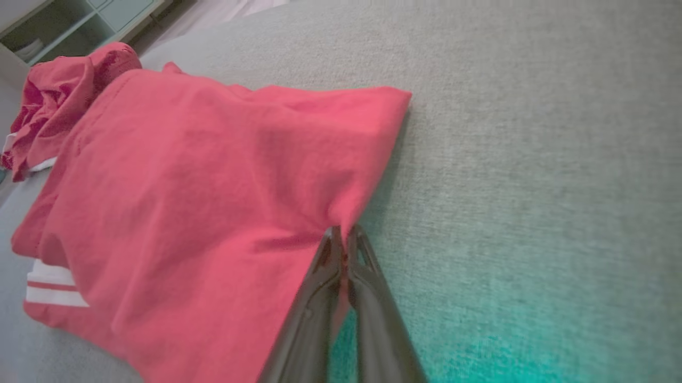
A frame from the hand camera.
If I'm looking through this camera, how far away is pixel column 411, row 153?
123 mm

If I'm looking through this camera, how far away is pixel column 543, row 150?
103 mm

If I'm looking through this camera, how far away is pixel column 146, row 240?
109 mm

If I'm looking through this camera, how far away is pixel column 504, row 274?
89 mm

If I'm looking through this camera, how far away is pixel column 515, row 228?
94 mm

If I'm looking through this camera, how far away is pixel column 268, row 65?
214 mm

